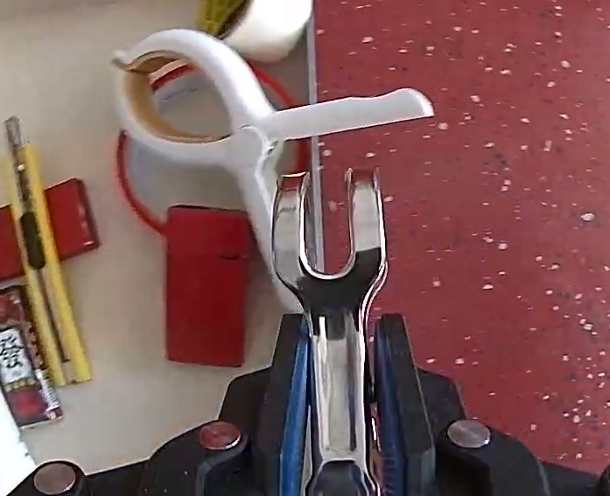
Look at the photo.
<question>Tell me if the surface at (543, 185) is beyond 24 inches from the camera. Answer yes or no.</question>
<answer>no</answer>
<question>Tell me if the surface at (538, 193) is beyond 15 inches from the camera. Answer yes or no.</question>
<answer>no</answer>
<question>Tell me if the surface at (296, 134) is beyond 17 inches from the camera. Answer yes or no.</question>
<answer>no</answer>
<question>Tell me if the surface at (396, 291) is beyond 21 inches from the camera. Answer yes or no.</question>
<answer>no</answer>
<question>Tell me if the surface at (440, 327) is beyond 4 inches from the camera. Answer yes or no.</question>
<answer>yes</answer>
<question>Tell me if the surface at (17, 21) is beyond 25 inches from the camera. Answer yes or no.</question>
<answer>no</answer>
